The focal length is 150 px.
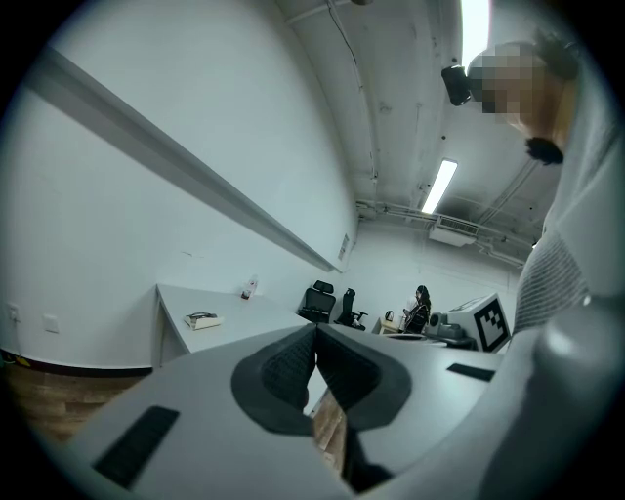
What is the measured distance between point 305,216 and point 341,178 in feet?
3.943

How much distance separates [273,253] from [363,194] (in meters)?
2.640

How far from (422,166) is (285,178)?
2330 mm

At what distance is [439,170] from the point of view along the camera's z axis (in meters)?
1.395

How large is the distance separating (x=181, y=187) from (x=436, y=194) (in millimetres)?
2947

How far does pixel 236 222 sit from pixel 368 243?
3.613 m

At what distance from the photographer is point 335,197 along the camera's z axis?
222.6 centimetres

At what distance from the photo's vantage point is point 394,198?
10.085ft

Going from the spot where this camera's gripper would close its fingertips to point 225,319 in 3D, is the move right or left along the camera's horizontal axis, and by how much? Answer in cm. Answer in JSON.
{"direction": "left", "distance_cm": 49.4}

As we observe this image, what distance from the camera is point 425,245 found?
3337 mm

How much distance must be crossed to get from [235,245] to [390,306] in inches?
141.50

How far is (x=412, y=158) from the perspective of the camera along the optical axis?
6.260ft

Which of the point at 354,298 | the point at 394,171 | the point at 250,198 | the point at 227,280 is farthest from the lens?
the point at 354,298

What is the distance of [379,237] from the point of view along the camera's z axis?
3.896 metres

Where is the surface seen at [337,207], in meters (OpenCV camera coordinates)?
(0.406, -0.725, 2.393)

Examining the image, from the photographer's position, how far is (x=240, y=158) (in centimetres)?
78.2

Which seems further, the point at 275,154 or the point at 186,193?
the point at 275,154

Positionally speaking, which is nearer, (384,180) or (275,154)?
(275,154)

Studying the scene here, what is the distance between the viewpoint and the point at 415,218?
306.4cm

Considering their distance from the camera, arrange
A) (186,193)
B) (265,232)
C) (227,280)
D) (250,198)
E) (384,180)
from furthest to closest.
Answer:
(384,180), (265,232), (227,280), (250,198), (186,193)

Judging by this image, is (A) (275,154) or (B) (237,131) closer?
(B) (237,131)

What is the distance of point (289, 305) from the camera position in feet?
7.031

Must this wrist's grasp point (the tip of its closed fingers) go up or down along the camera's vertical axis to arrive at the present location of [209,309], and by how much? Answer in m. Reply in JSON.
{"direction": "down", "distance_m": 0.289}

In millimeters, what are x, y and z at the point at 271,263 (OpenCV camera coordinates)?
(-451, 139, 1566)

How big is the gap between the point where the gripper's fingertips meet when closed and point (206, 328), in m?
0.712

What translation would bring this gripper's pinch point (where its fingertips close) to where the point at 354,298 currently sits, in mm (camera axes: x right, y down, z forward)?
(1048, 1189, 3522)

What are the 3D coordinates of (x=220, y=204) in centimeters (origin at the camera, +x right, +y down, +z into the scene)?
(-64.9, -32.2, 90.3)
